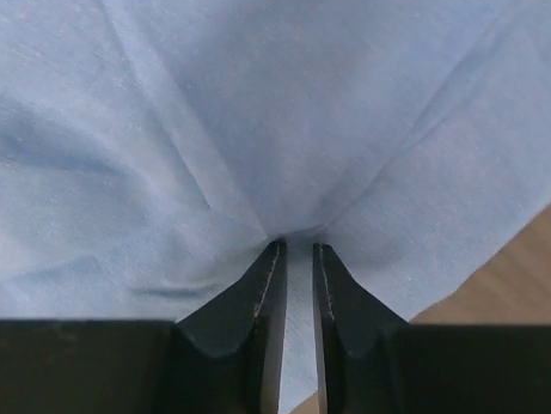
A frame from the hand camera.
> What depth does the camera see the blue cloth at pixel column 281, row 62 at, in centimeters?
12.7 cm
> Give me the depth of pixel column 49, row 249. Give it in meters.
0.150 m
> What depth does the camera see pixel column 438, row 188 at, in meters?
0.141 m
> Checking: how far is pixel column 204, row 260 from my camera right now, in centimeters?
15.1 cm
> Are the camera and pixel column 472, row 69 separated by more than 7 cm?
Yes
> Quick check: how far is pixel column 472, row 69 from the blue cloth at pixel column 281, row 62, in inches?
2.2 in
